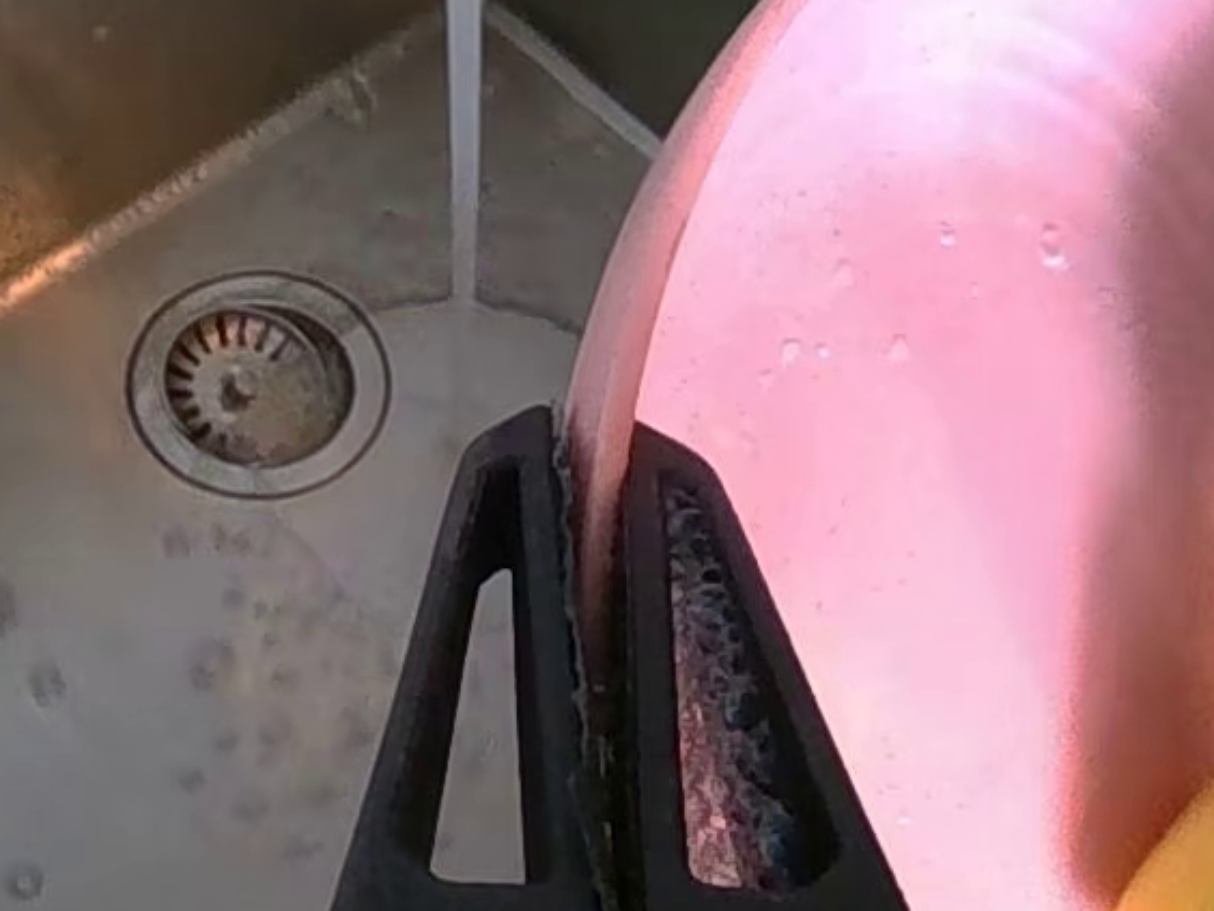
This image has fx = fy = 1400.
(1) If the drain strainer at pixel (261, 369) were picked up and set down at the pink plate at pixel (1025, 309), which way would it have moved across the image: left or right?
Solution: Right.
(2) Can you confirm whether the drain strainer at pixel (261, 369) is narrower than 8cm? Reply YES or NO.
Solution: NO.
(3) hey, quick one: if someone slid the drain strainer at pixel (261, 369) over to the pink plate at pixel (1025, 309), would it be getting closer to the camera or farther from it?
Solution: Closer.
